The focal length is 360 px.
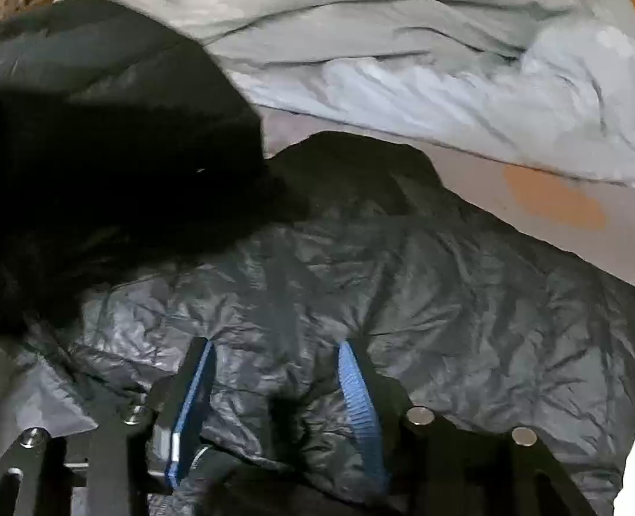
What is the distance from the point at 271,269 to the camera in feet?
0.69

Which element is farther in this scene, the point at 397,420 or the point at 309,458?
the point at 309,458

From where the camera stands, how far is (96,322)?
0.606 feet

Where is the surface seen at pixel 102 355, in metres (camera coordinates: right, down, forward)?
(-0.122, 0.057, 0.174)

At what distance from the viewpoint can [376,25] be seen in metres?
0.42

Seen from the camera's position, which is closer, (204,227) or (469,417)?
(469,417)

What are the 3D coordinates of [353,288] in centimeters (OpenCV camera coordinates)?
(2.1, 1.7, 20.1)

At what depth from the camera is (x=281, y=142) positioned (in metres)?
0.39

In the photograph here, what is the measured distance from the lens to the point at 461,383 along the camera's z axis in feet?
0.56

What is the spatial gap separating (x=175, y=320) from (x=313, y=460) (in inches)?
4.16

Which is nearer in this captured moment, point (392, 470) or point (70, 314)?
point (392, 470)

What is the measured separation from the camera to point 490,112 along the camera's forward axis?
0.33m

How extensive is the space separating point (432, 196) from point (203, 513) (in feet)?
0.81

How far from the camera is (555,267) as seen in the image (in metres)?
0.19

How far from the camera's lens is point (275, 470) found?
14.7 cm

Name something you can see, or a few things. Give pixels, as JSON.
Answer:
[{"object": "raised black sleeve", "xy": [67, 141]}]

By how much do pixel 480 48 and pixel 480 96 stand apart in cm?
20.6

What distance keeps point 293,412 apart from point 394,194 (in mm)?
169
